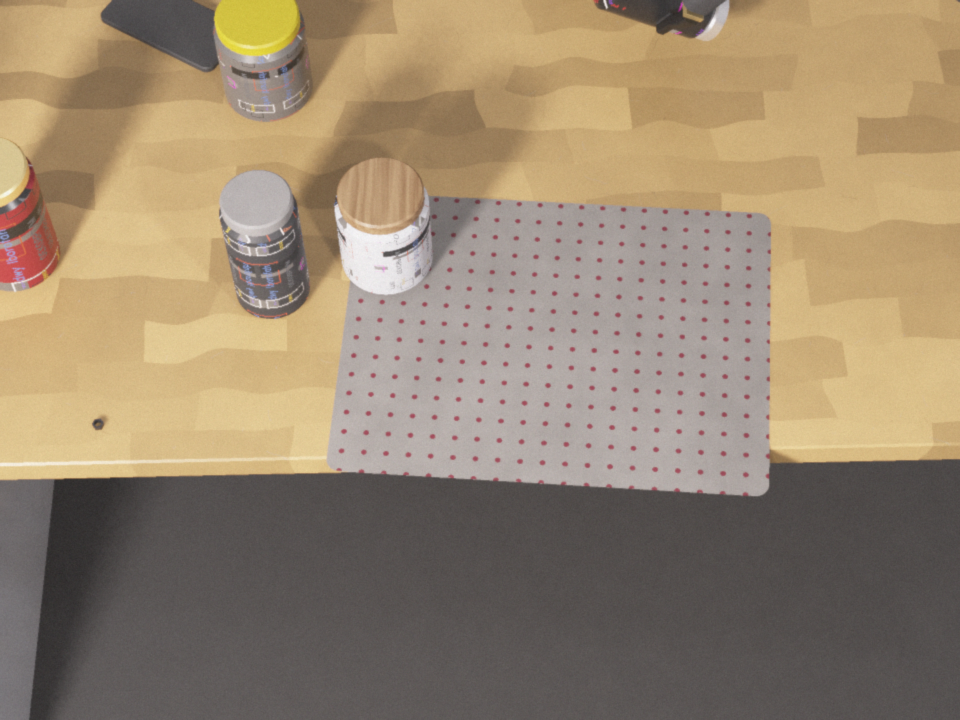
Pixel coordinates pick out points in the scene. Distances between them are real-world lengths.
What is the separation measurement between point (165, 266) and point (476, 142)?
33.2 centimetres

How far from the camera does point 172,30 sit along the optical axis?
7.024 ft

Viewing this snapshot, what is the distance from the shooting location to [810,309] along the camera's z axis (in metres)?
1.958

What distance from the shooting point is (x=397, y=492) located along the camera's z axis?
9.493ft

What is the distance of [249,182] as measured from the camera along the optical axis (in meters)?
1.861

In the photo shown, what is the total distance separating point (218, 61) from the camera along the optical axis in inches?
83.53

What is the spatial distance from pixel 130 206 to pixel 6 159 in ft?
0.584

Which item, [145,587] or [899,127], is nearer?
[899,127]

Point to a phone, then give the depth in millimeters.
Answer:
[168,28], 2142 millimeters

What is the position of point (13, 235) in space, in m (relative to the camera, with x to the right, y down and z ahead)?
(-0.429, -0.114, 1.908)

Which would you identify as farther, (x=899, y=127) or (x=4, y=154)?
(x=899, y=127)

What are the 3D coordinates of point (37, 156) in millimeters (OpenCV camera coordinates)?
(-441, -203, 2070)

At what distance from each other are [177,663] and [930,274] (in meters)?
1.246

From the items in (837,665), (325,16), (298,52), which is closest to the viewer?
(298,52)

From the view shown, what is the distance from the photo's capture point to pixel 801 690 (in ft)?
8.952

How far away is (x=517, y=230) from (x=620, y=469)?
0.914 ft

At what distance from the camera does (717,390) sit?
1.914 m

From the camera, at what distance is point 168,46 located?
2.130 meters
